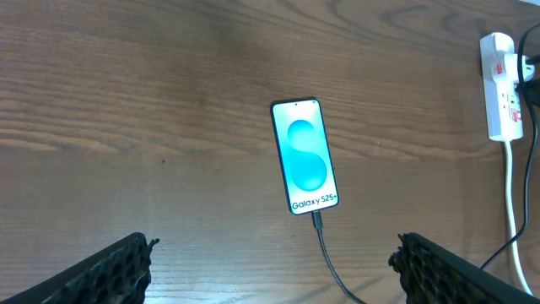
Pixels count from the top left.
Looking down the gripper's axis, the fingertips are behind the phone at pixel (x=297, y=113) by 30cm.
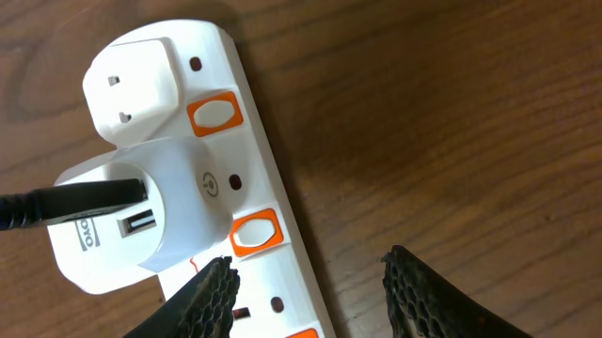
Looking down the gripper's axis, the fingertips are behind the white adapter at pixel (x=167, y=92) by 6cm.
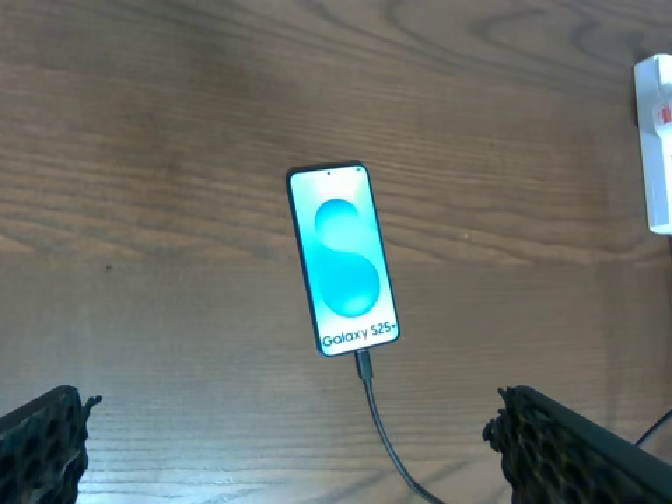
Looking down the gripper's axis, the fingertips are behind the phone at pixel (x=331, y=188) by 30cm.
